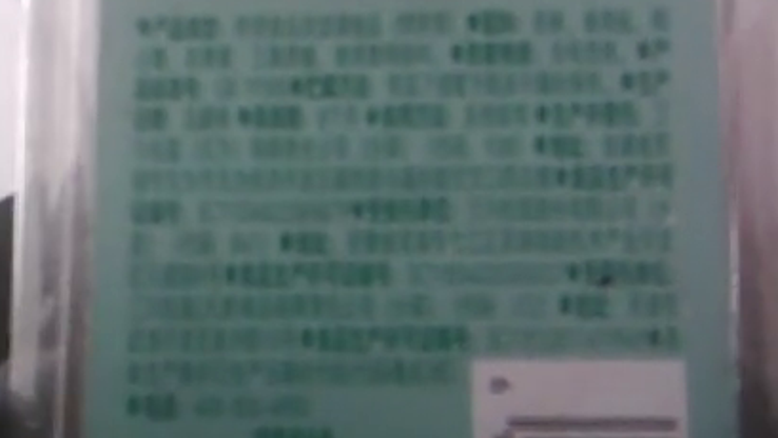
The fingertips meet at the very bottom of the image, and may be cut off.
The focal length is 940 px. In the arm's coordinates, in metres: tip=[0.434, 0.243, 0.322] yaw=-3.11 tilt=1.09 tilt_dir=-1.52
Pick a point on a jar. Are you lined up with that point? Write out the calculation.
Jar: pixel (406, 136)
Spot straight below the gripper: (379, 419)
Gap right in the image ≈ 0.003 m
Gap up in the image ≈ -0.007 m (measured in the arm's xy plane; from this camera angle, the point appears above the landing spot)
Image right, in the arm's axes = (cos(yaw), sin(yaw)) = (cos(-3.11), sin(-3.11)) = (-1.000, -0.032)
Image up, in the arm's axes = (-sin(yaw), cos(yaw)) = (0.032, -1.000)
Move = gap right × image right + gap up × image up = 0.003 × (-1.000, -0.032) + (-0.007) × (0.032, -1.000) = (-0.003, 0.007) m
Goal = tip + move = (0.434, 0.243) + (-0.003, 0.007) = (0.431, 0.250) m
Length of the move = √((-0.003)² + 0.007²) = 0.008 m
Lined up (within 0.02 m)? 0.008 < 0.02, so yes
